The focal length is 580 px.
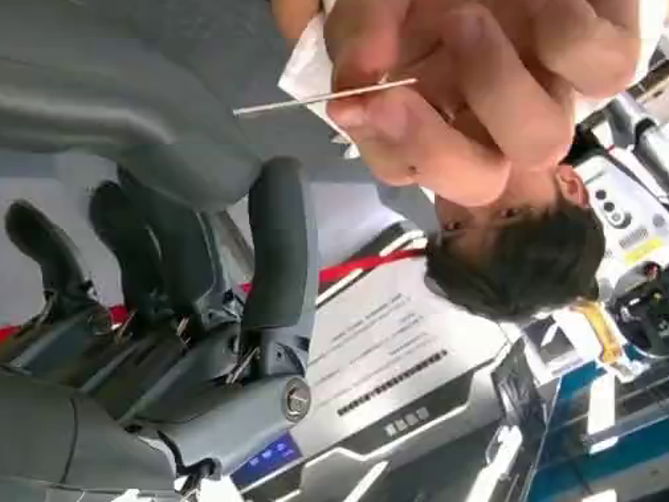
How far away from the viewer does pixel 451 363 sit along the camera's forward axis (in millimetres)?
7923

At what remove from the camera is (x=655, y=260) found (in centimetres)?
183.4

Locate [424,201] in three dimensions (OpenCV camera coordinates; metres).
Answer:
(0.515, -0.287, 3.528)

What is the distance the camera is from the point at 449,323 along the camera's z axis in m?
7.85

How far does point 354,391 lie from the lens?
8.29m

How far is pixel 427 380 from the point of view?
8.01 meters

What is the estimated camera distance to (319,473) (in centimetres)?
851.1

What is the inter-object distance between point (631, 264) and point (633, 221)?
0.12 meters

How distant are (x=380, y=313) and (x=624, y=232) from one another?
6.32m

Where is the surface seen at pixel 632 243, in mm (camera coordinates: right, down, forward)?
(833, -19, 1752)

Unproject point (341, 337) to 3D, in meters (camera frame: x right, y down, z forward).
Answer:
(0.062, 1.228, 8.193)

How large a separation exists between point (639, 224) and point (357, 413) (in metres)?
7.00

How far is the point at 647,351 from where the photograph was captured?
2.00 metres

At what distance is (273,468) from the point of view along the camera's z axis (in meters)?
8.72

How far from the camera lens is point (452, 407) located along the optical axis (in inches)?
314.27
